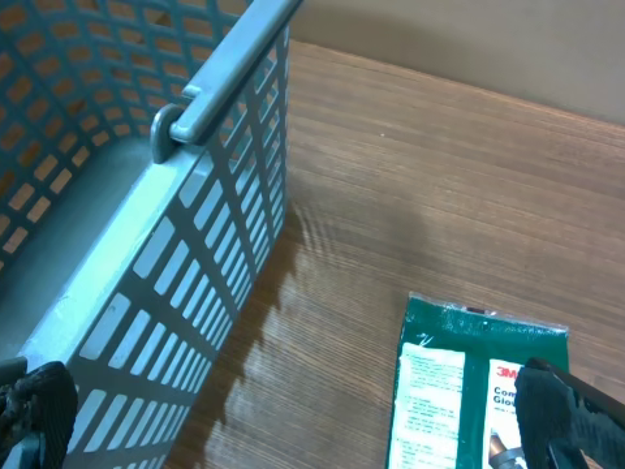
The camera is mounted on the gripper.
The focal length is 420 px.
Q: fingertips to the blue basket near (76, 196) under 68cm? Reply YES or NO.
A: YES
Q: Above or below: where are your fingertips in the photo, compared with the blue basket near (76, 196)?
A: below
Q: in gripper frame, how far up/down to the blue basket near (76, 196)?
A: 8.8cm down
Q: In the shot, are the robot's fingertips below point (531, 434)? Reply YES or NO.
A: NO
